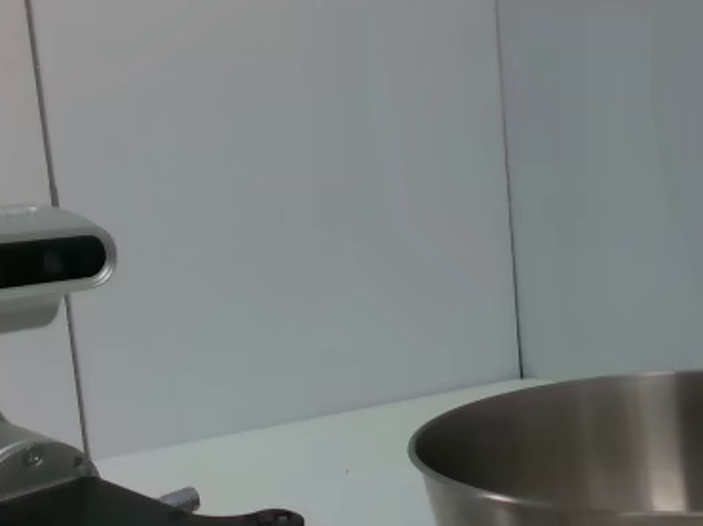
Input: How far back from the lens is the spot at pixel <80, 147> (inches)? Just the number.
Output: 33.0
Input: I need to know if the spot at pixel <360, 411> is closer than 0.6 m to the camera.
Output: no
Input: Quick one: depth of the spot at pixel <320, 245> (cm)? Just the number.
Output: 92.8
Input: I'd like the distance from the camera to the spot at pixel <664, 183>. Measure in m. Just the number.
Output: 0.861
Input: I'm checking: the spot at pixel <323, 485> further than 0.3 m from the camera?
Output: yes
